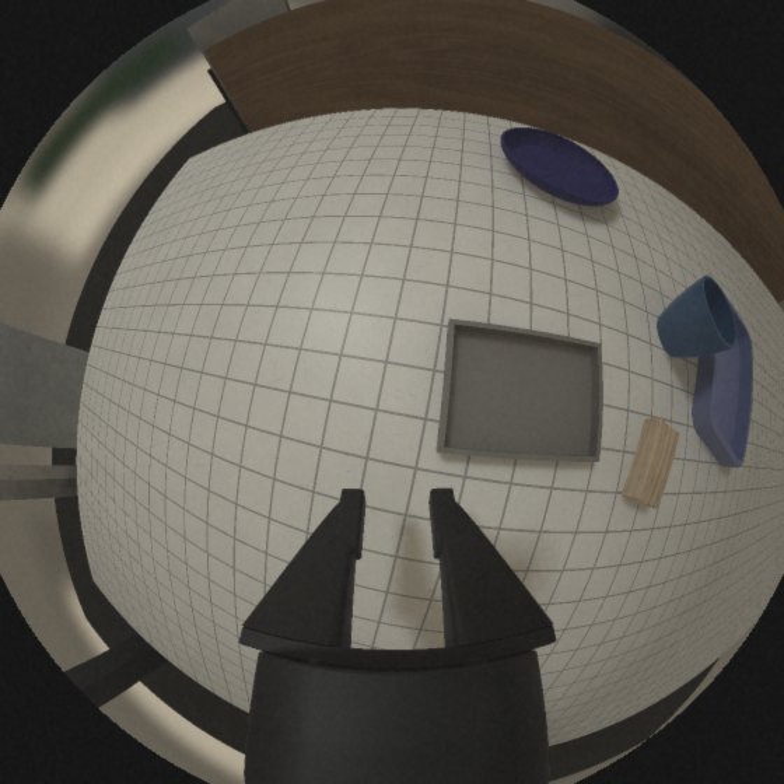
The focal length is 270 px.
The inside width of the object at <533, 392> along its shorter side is 7.2 centimetres.
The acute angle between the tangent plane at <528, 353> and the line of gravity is 90°.
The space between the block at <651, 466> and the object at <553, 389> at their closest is 4.3 centimetres.
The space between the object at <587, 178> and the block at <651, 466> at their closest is 19.0 centimetres.
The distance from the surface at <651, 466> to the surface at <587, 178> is 29.4 centimetres.
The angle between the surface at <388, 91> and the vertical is 0°.
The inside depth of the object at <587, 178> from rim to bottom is 1.9 centimetres.
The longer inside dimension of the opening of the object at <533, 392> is 10.1 centimetres.
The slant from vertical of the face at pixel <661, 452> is 90°.
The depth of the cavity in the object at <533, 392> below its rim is 0.9 centimetres.
